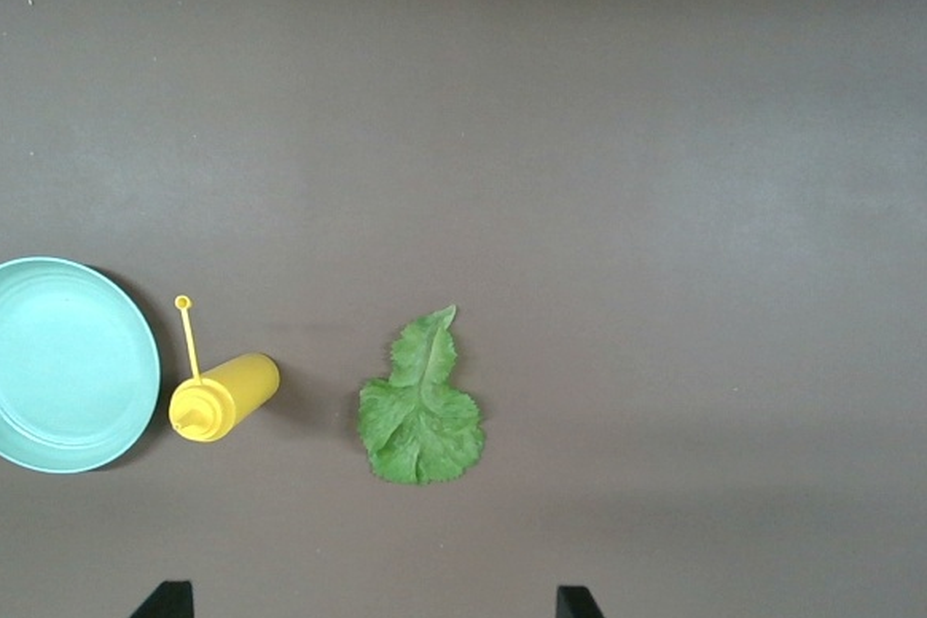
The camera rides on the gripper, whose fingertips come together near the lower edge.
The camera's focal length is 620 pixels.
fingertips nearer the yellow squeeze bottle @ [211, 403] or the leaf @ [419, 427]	yellow squeeze bottle
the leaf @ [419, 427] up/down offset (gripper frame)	0.037 m down
